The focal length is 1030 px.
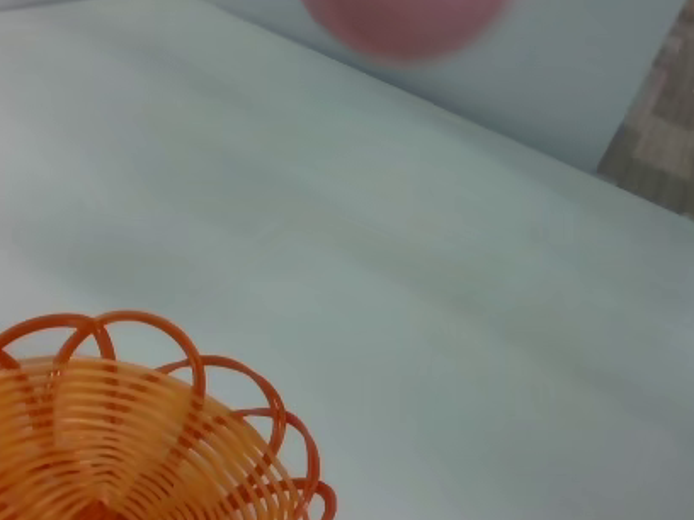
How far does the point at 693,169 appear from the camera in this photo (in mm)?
2862

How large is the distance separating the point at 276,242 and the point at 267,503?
218 mm

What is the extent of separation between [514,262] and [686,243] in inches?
7.81

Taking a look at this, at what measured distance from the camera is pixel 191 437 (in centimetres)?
31.6

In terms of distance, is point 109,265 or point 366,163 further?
point 366,163

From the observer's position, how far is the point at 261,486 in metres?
0.302

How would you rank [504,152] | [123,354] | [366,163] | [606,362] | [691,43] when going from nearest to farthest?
1. [123,354]
2. [606,362]
3. [366,163]
4. [504,152]
5. [691,43]

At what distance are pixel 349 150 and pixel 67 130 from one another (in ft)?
0.637

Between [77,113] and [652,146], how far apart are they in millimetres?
2587

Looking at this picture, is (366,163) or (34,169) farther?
(366,163)

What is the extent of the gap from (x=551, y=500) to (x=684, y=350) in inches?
7.98

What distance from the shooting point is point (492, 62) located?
0.822 metres

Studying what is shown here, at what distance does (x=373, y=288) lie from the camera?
49.5 centimetres

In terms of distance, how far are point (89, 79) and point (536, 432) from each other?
1.109ft

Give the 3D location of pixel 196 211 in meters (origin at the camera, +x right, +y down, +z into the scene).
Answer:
(-0.073, -0.024, 0.499)

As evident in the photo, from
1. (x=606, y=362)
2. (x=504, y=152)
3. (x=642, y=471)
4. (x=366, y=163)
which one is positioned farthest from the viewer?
(x=504, y=152)

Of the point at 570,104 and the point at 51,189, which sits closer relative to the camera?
the point at 51,189

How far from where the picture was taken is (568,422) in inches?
17.69

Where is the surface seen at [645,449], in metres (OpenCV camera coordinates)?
(0.127, 0.081, 0.451)

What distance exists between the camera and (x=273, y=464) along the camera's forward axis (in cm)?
30.7

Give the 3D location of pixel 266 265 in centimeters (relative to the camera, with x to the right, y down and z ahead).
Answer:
(-3.7, 0.3, 47.5)

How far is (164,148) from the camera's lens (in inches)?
21.75

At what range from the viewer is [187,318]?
410 millimetres
